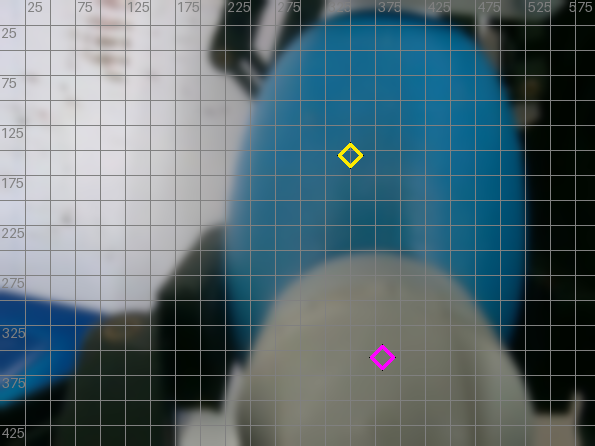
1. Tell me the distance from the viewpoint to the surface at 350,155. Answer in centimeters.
about 6.5 centimetres
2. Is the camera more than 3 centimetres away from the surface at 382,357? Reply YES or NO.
YES
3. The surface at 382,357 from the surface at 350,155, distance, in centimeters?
about 3.2 centimetres
